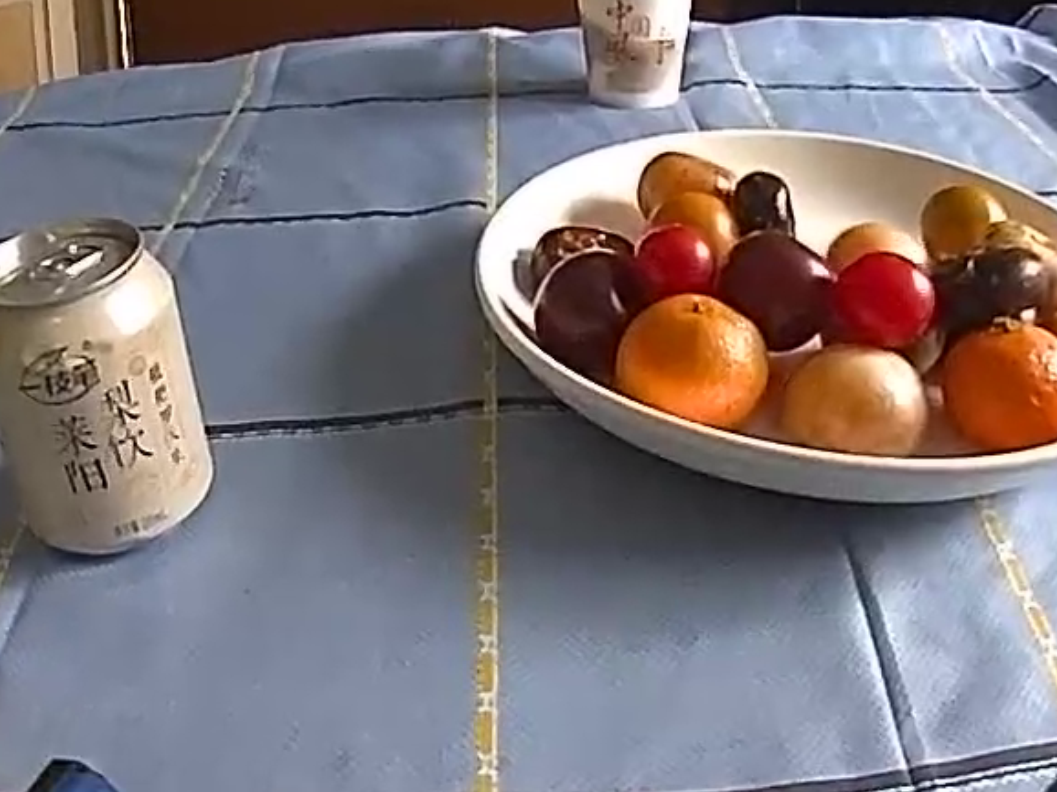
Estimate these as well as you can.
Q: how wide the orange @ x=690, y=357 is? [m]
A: 0.046 metres.
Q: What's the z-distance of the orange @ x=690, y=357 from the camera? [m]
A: 0.335 metres.
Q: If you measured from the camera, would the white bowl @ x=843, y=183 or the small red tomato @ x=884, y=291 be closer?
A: The small red tomato.
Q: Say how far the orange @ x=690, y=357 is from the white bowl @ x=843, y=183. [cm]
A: 20.6 centimetres.
